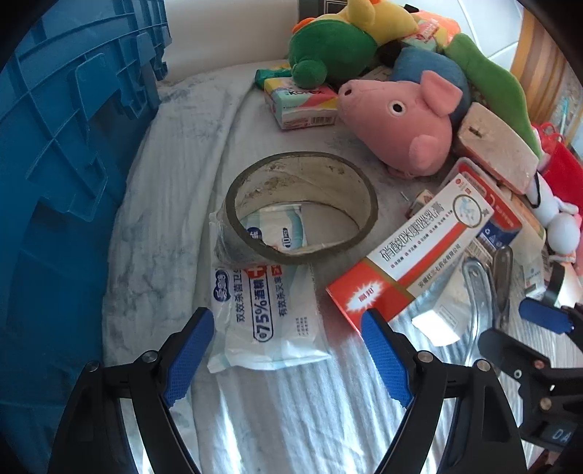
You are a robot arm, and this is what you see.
- Compare the surface at (398, 94) with the surface at (436, 393): which one is closer to the camera?
- Closer: the surface at (436, 393)
- Is the surface at (345, 339) nearer than 60 mm to the camera or not? Yes or no?
- no
- between the surface at (177, 153) and the surface at (442, 343) which is further from camera
- The surface at (177, 153) is farther.
- Can you tell how far the surface at (290, 140) is from the camera in millimetres?
- About 226 mm.
